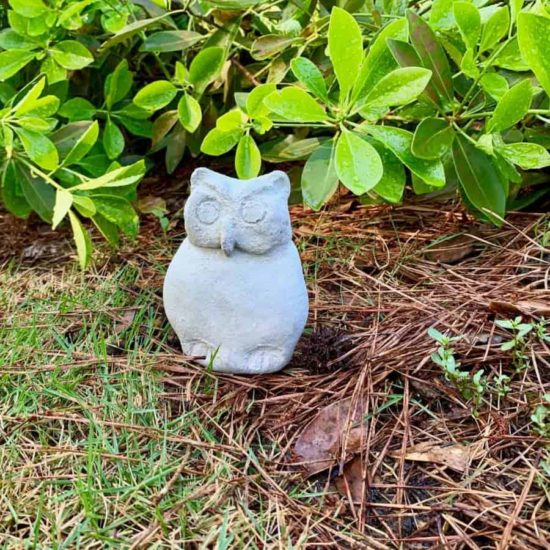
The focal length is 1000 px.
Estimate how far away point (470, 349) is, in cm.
84.1
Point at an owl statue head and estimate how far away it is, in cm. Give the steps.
Position in the image: (238, 212)
Endpoints: (185, 209), (289, 216)
Apparent size = √((289 − 185)² + (216 − 209)²) = 104 px
Real size ≈ 8.5 cm
Distance from the camera = focal length × real size / apparent size = 1000 × 8.5 / 104 = 81.7 cm
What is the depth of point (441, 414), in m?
0.805
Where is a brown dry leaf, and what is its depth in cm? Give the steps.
Position in the image: (443, 453)
Endpoints: (388, 453), (482, 454)
Apparent size = √((482 − 388)² + (454 − 453)²) = 94 px
Real size ≈ 7.2 cm
Distance from the camera = focal length × real size / apparent size = 1000 × 7.2 / 94 = 76.6 cm
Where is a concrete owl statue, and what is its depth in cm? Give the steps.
Position in the image: (236, 274)
Endpoints: (234, 179), (240, 373)
Apparent size = √((240 − 234)² + (373 − 179)²) = 194 px
Real size ≈ 16.3 cm
Distance from the camera = focal length × real size / apparent size = 1000 × 16.3 / 194 = 84.0 cm
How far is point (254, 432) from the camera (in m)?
0.804
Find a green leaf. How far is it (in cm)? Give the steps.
Position in the image: (431, 55)
Endpoints: (409, 10), (452, 100)
Apparent size = √((452 − 409)² + (100 − 10)²) = 100 px
Real size ≈ 8.7 cm
Distance from the camera = focal length × real size / apparent size = 1000 × 8.7 / 100 = 87.0 cm
